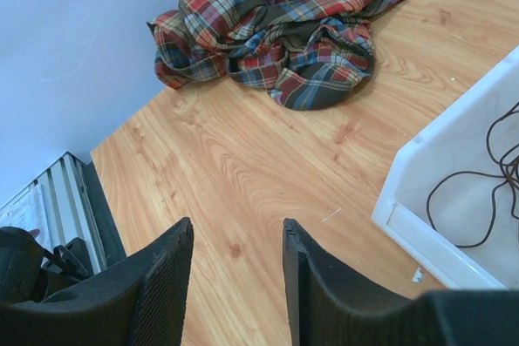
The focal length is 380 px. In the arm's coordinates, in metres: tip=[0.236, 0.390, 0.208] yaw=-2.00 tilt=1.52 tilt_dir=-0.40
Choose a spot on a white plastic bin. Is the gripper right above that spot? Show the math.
White plastic bin: pixel (446, 150)
Where the gripper would land: (353, 341)
Gap right in the image ≈ 0.102 m
Gap up in the image ≈ 0.116 m
Image right, in the arm's axes = (cos(yaw), sin(yaw)) = (cos(-2.00), sin(-2.00)) = (-0.416, -0.909)
Image up, in the arm's axes = (-sin(yaw), cos(yaw)) = (0.909, -0.416)
Move = gap right · image right + gap up · image up = 0.102 · (-0.416, -0.909) + 0.116 · (0.909, -0.416) = (0.063, -0.141) m
Target = tip + move = (0.236, 0.390) + (0.063, -0.141) = (0.299, 0.249) m
Distance to move = √(0.063² + (-0.141)²) = 0.154 m
Lined up (within 0.02 m)? 0.154 ≥ 0.02, so no
